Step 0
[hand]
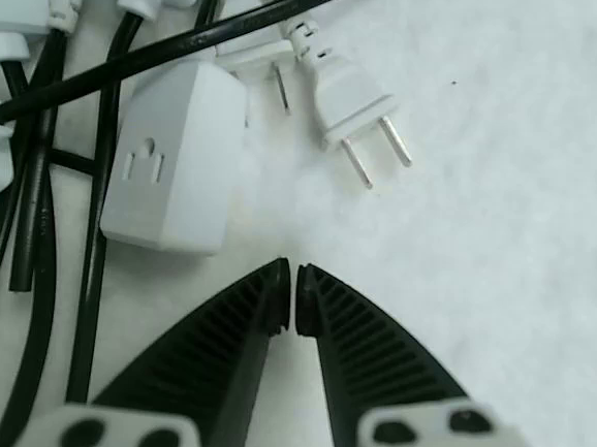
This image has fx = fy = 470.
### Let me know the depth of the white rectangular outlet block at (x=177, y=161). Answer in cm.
It's about 11.0 cm away.

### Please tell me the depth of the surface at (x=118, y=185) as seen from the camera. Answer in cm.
Maybe 12.2 cm.

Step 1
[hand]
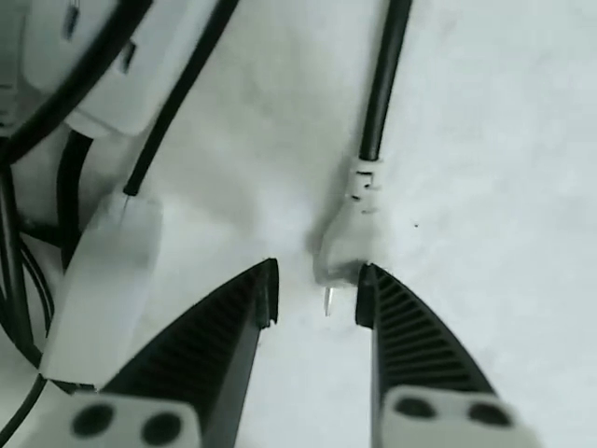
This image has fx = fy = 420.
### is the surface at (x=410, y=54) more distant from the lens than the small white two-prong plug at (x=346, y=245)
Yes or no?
no

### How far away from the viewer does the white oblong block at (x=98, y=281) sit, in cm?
I'd estimate 11.4 cm.

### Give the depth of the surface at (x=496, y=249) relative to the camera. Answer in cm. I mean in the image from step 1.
12.6 cm, roughly.

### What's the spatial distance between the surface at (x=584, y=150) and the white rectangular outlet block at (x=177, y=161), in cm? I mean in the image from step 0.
My estimate is 11.1 cm.

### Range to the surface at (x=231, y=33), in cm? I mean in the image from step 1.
It's about 9.8 cm away.

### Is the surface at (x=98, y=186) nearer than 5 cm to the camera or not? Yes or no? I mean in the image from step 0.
no

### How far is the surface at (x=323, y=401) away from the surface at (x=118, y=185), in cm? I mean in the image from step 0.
I'd say 8.1 cm.

